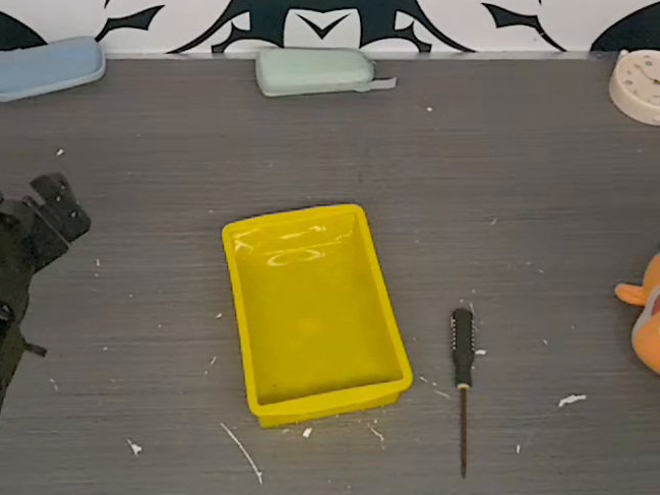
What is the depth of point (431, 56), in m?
1.273
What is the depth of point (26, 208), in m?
0.695
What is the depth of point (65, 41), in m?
1.240
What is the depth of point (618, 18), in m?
1.229
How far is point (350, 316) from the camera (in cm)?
96.2
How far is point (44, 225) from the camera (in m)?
0.703
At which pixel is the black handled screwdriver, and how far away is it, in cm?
(461, 328), 92.3 cm
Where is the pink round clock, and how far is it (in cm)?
(653, 86), 116.5 cm
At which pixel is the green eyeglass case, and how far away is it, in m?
(279, 73), 1.171 m
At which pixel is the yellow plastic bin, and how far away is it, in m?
(317, 333), 0.930 m
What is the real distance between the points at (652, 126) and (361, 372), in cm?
60.0
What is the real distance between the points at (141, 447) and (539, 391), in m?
0.458
